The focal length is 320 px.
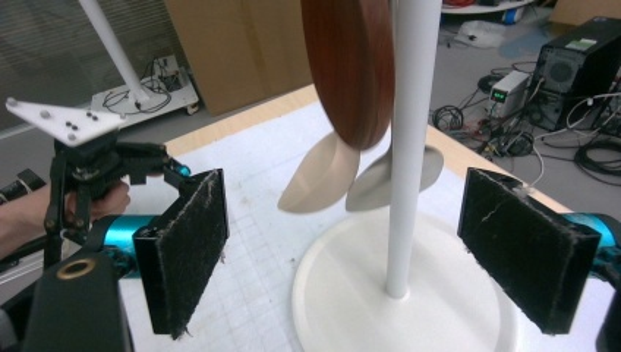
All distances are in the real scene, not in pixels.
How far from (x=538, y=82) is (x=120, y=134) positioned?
7.274 feet

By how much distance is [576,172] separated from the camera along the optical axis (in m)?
1.23

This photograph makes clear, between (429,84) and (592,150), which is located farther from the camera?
(592,150)

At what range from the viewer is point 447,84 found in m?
1.85

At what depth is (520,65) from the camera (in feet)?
6.16

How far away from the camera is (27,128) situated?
86.68 inches

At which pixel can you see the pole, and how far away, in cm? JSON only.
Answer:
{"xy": [406, 147], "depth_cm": 18.6}

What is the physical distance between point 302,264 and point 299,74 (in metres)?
1.82

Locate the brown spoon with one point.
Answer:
(350, 69)

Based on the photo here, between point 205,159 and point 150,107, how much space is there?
1685 millimetres

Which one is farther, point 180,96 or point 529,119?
point 180,96

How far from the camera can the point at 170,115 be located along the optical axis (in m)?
2.01

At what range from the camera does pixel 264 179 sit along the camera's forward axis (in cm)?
47.9

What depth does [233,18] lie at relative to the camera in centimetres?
167.5

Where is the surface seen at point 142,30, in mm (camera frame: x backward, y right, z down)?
(-2128, -1130, -975)

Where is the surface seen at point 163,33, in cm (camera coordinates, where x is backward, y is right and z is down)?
(-218.5, -101.8, -98.0)

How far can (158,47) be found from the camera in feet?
7.30

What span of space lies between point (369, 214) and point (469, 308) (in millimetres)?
142

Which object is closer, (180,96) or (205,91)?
(205,91)
